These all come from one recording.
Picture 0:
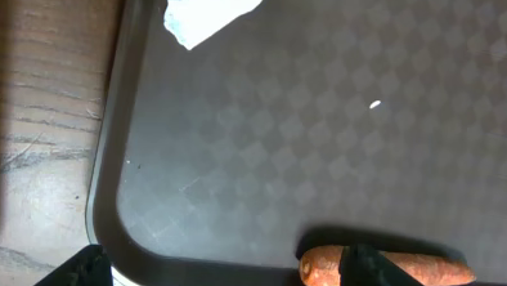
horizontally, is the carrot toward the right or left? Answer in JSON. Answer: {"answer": "right"}
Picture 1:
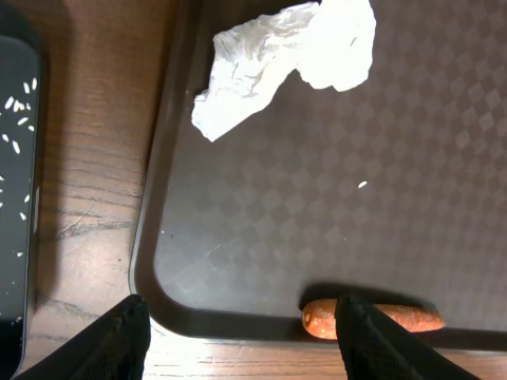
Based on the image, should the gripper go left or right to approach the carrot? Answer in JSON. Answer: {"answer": "right"}
